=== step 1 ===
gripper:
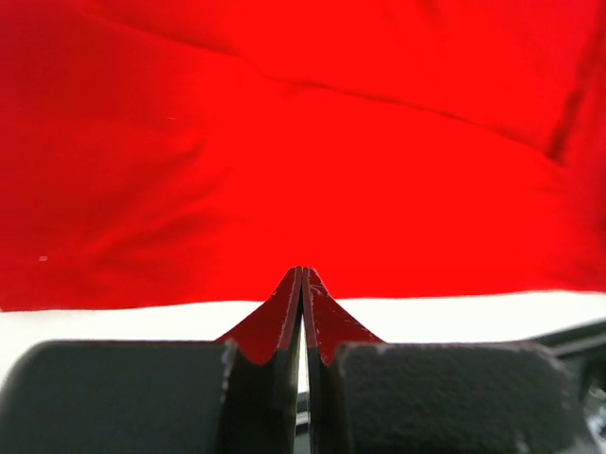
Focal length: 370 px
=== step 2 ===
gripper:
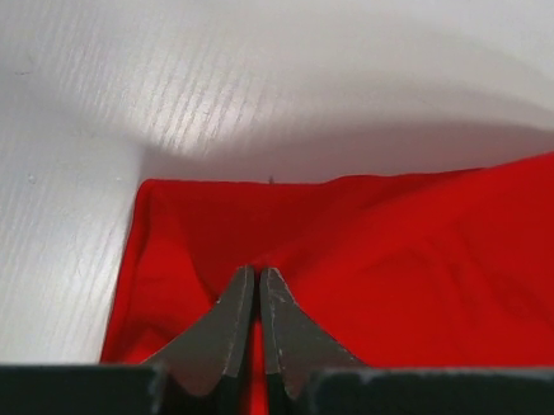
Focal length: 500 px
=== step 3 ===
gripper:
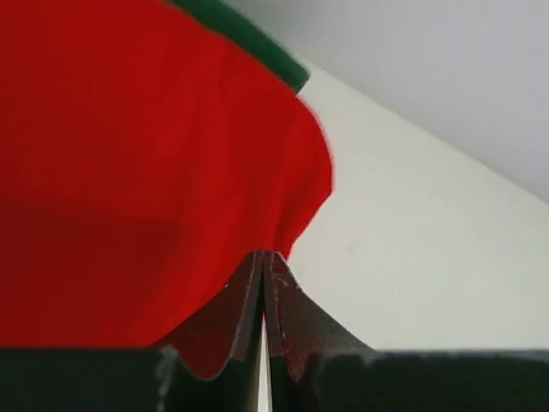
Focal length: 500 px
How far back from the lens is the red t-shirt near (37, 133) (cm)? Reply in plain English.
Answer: Approximately 18.0 cm.
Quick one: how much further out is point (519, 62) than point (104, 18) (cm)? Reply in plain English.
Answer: The gap is 9.6 cm.
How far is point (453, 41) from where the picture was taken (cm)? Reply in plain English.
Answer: Approximately 28.5 cm.
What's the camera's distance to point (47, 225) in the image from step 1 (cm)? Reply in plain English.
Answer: I'd say 17.3 cm.
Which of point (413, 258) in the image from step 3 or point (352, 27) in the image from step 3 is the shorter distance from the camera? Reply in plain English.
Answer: Should be point (352, 27) in the image from step 3.
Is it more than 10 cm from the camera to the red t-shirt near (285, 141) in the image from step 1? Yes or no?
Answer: yes
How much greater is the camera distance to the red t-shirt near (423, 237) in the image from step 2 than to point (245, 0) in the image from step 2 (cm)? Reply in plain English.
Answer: Approximately 6.2 cm.
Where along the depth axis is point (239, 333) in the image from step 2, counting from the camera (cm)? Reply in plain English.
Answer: Looks like 9.3 cm.
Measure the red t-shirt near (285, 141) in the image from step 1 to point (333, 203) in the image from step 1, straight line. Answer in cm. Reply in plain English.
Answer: 4.7 cm
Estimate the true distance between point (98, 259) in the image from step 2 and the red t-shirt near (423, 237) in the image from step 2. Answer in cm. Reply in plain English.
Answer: Best guess: 16.4 cm.
